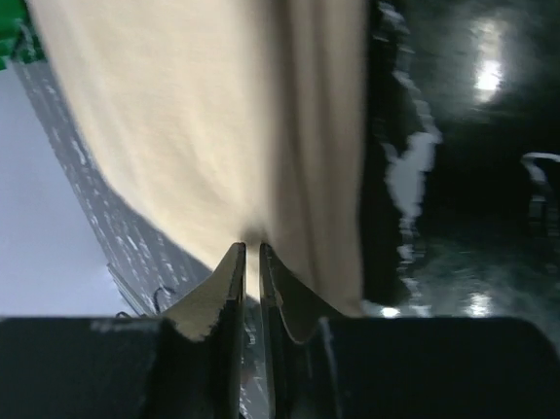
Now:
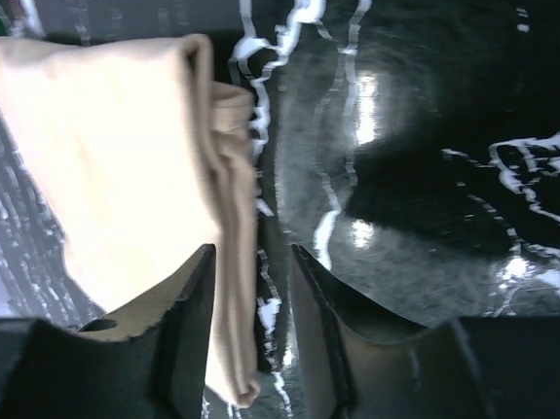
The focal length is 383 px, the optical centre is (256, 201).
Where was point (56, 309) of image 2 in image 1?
[137, 262]
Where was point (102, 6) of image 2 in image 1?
out of view
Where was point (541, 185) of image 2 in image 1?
moved
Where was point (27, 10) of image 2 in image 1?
out of view
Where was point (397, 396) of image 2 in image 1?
on the gripper
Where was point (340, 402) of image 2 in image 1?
on the gripper
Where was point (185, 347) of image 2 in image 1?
on the gripper
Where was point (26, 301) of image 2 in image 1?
[117, 260]
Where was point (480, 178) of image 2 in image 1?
moved
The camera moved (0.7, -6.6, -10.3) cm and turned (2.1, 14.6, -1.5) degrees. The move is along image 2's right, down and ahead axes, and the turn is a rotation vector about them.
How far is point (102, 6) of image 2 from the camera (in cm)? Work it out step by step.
Same point in image 1: out of view, so can't triangulate
Estimated depth ≈ 20.2 cm
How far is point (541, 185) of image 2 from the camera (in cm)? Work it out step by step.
Same point in image 1: it moved, so can't triangulate
Estimated depth ≈ 10.7 cm
